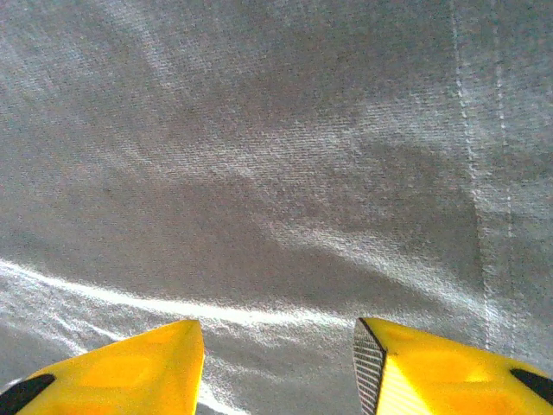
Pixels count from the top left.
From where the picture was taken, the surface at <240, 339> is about fourteen centimetres away.
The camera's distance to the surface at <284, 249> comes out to eleven centimetres.
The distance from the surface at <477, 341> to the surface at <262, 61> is ten centimetres.
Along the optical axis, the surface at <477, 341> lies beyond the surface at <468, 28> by four centimetres.
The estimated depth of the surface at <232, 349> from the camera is fifteen centimetres.
